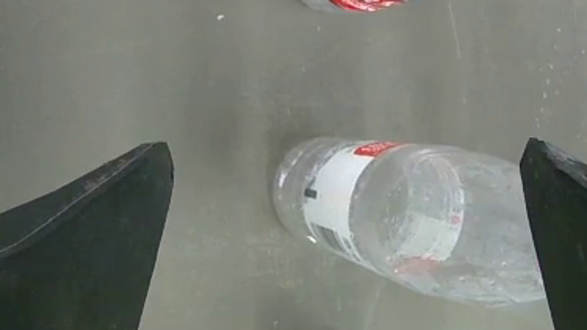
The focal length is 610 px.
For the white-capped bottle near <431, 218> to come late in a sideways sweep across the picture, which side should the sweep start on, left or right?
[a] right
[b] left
b
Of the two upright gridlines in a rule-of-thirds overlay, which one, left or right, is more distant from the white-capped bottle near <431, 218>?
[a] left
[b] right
a
